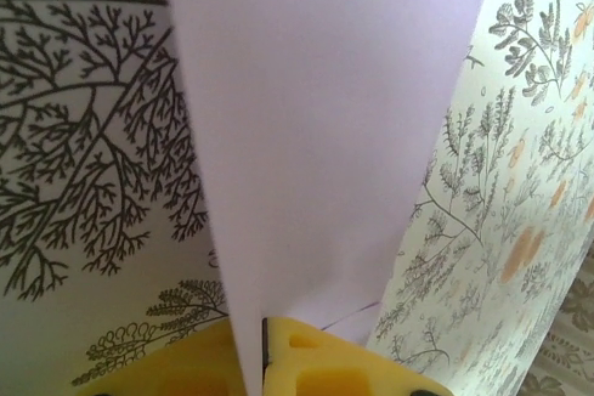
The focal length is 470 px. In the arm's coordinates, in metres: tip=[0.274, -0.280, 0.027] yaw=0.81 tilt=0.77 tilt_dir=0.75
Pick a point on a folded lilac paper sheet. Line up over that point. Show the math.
Folded lilac paper sheet: pixel (333, 81)
Spot straight below the gripper: (225, 312)
Offset right in the image: about 0.032 m
Offset up in the image: about 0.043 m
Image right, in the arm's axes = (cos(yaw), sin(yaw)) = (cos(0.81), sin(0.81)) = (0.689, 0.724)
Image up, in the arm's axes = (-sin(yaw), cos(yaw)) = (-0.724, 0.689)
Move = offset right * image right + offset up * image up = 0.032 * (0.689, 0.724) + 0.043 * (-0.724, 0.689) = (-0.009, 0.053) m
Goal = tip + move = (0.274, -0.280) + (-0.009, 0.053) = (0.265, -0.227) m
Distance to move = sqrt((-0.009)^2 + 0.053^2) = 0.054 m
Lined up before the move (within 0.02 m)? 0.054 >= 0.02, so no
